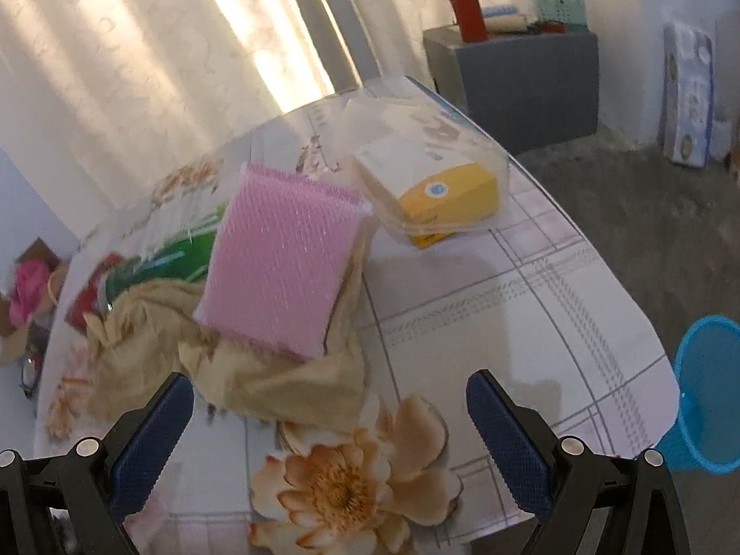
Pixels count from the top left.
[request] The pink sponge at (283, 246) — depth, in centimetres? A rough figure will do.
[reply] Roughly 20 cm.
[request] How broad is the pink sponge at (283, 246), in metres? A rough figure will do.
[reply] Roughly 0.08 m.
